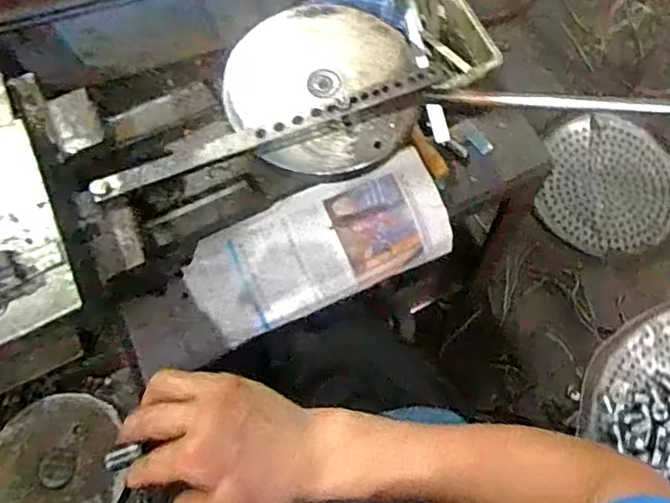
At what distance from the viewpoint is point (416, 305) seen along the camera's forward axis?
114.4 centimetres

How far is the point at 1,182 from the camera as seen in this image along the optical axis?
1.699ft

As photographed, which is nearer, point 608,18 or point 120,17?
point 120,17

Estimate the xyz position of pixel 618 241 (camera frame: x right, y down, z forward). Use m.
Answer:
(0.705, -0.022, 1.386)

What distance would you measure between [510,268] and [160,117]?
3.175 ft

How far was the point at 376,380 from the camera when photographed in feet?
3.671

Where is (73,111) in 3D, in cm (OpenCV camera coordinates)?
(-24.7, -13.6, 59.7)

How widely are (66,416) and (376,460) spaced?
0.802 feet

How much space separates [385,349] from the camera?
44.24 inches

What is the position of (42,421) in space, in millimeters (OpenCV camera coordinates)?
(-212, 122, 490)

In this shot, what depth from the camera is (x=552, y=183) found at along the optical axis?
1.431 m

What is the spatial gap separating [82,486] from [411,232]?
370 mm

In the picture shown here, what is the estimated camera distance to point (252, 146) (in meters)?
0.559

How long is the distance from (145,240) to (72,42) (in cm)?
26.9

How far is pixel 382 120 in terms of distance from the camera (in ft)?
1.835

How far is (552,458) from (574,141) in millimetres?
1247

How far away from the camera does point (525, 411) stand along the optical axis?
1.306 meters

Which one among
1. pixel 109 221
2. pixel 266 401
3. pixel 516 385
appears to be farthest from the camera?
pixel 516 385

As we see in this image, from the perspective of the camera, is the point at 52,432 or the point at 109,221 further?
the point at 109,221

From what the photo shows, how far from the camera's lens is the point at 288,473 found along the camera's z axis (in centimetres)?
37.2

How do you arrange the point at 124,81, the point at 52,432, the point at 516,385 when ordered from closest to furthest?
the point at 52,432 < the point at 124,81 < the point at 516,385

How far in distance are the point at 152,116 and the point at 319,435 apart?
39.1cm

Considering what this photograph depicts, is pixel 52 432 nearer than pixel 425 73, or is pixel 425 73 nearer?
pixel 52 432
